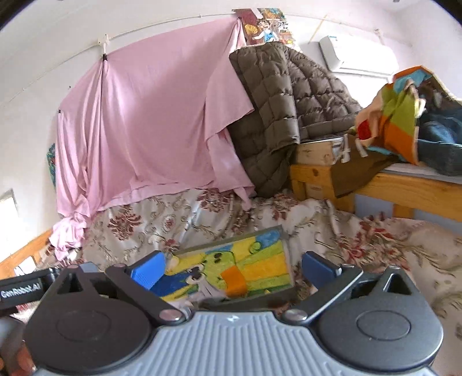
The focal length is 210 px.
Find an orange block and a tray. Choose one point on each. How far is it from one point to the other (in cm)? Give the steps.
Orange block: pixel (235, 279), depth ≈ 42.1 cm
Tray: pixel (281, 231), depth ≈ 56.5 cm
Offset in the image plane ≈ 14.7 cm
Depth offset = 56.5 - 42.1 = 14.4 cm
Distance = √(offset in the image plane² + depth offset²) = √(14.7² + 14.4²) = 20.6 cm
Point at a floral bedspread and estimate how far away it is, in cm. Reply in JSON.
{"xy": [360, 240], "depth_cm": 31.6}
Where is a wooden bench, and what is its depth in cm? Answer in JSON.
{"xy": [404, 185], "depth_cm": 29.9}
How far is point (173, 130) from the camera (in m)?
1.075
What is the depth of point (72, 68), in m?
0.929
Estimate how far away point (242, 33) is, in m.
1.048
